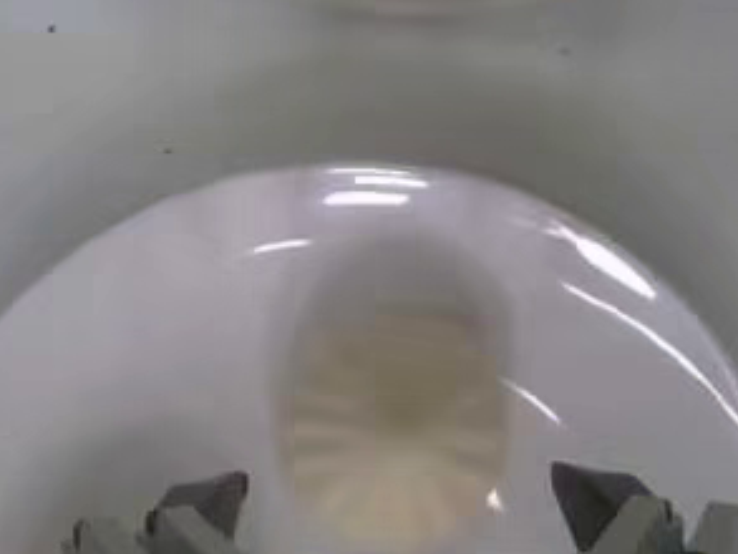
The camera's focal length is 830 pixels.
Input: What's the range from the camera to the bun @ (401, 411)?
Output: Around 29.8 cm.
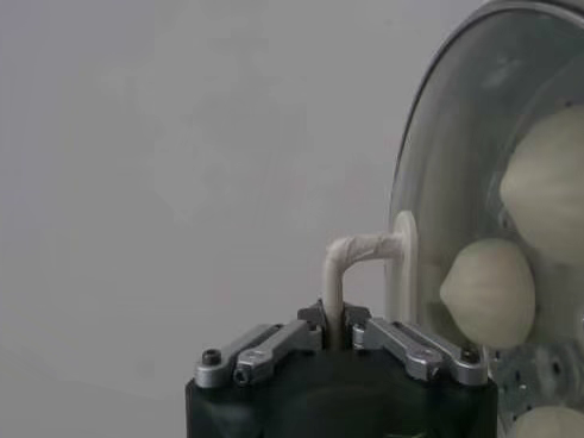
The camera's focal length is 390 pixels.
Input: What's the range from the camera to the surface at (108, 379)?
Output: Around 47.3 cm.
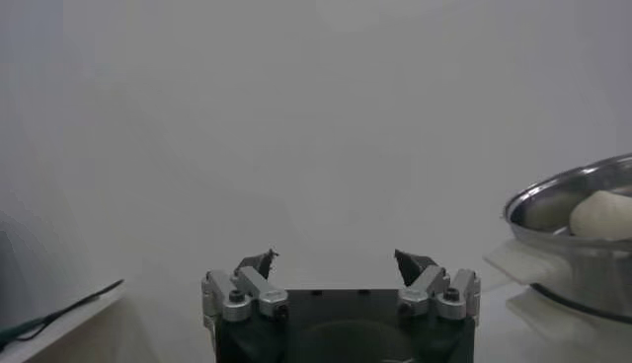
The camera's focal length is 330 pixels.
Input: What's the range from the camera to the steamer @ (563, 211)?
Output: Around 43.0 cm.
